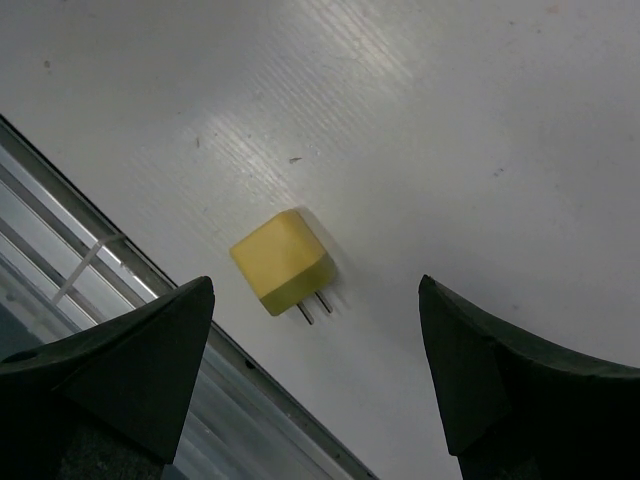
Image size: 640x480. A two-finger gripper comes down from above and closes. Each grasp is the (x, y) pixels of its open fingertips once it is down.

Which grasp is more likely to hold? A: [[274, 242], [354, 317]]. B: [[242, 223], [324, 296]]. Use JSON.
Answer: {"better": "B", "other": "finger_hits_object"}

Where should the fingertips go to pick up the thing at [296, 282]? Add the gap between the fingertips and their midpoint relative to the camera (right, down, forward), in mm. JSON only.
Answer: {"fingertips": [[246, 285], [333, 225]], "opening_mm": 64, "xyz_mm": [-22, 10, 223]}

